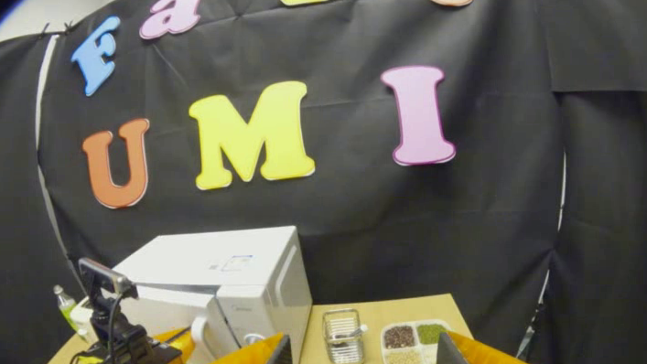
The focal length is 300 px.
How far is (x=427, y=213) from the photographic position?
77.2 centimetres

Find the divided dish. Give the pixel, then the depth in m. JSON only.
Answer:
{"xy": [413, 345], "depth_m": 0.477}

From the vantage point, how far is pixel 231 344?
1.393 ft

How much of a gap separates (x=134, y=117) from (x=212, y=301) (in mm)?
758

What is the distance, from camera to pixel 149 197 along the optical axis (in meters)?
0.84

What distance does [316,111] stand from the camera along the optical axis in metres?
0.79

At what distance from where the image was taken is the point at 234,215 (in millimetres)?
840

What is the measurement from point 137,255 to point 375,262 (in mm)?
668

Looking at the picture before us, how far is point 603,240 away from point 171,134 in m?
1.30

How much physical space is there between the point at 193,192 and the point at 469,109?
2.772 ft

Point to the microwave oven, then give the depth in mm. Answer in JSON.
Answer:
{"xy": [222, 282], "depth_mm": 447}

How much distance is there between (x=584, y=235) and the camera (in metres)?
0.59

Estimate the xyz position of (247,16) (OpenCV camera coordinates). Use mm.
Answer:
(-247, -591, 751)

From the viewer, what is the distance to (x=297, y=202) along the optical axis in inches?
32.18

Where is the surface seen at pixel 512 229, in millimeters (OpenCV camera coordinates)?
(569, 143, 740)

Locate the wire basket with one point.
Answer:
[343,337]

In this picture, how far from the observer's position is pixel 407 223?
0.78 metres

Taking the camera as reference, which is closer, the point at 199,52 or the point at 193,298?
the point at 193,298

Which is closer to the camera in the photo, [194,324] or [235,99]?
[194,324]

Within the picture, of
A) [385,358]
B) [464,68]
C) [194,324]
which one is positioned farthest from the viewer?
[464,68]
